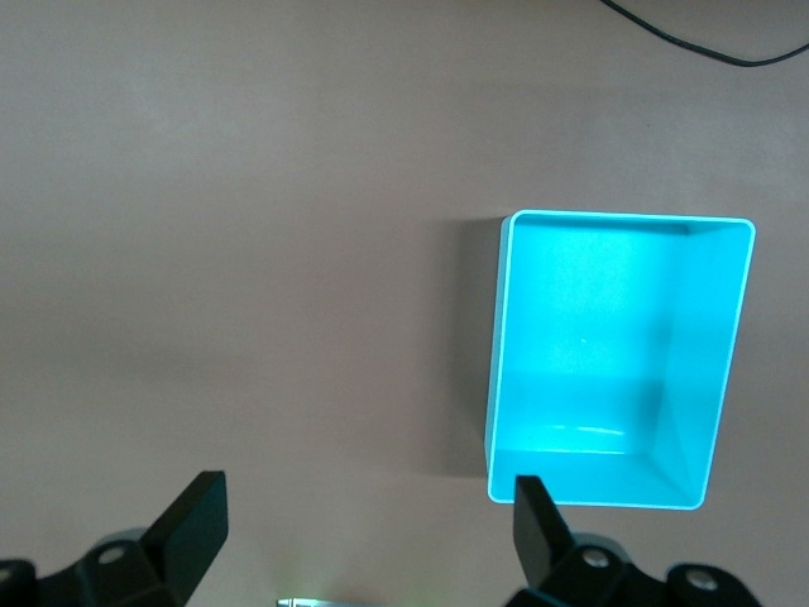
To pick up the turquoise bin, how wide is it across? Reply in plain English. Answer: My estimate is 0.233 meters.
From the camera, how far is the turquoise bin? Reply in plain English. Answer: I'd estimate 0.519 meters.
